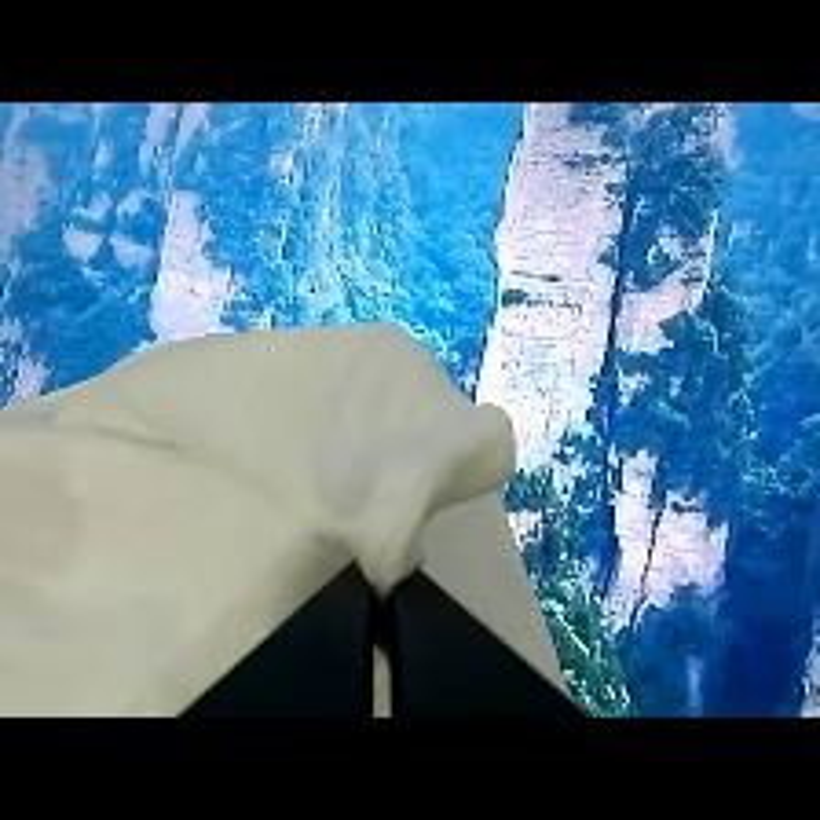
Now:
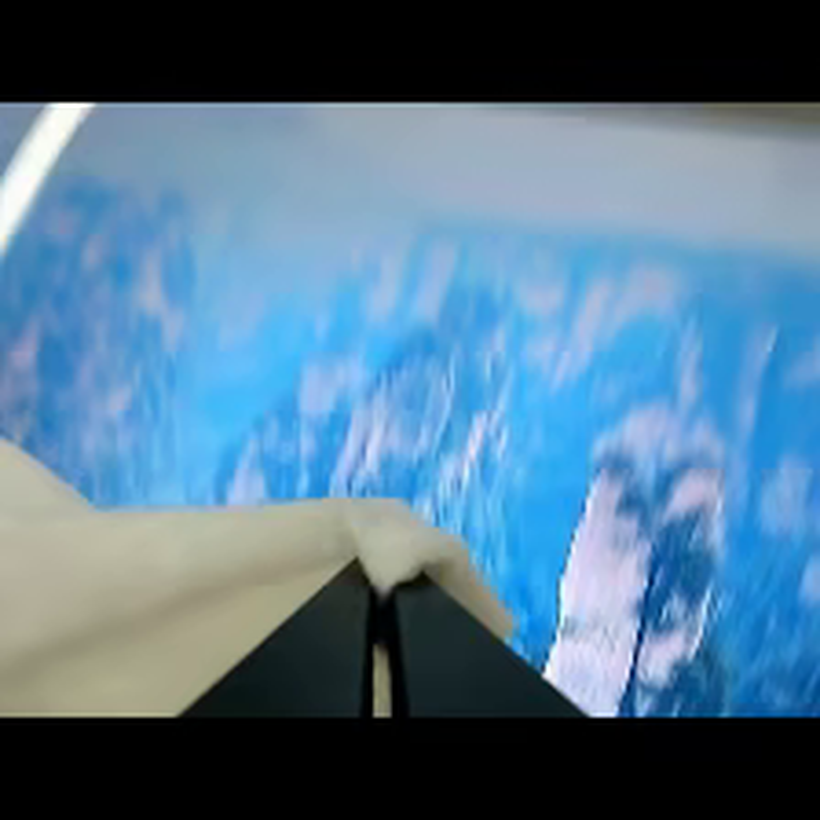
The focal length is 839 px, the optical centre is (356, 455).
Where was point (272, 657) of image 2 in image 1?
on the gripper
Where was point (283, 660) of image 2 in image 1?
on the gripper
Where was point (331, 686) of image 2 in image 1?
on the gripper
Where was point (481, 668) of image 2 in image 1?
on the gripper
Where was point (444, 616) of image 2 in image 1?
on the gripper
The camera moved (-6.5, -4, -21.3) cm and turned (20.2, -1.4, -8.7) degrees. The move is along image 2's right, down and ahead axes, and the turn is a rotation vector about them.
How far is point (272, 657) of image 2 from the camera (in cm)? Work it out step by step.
Same point in image 1: it moves with the camera, so can't triangulate
Depth by eye ~ 11.8 cm
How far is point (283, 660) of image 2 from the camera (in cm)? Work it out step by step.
Same point in image 1: it moves with the camera, so can't triangulate
Depth by eye ~ 11.6 cm
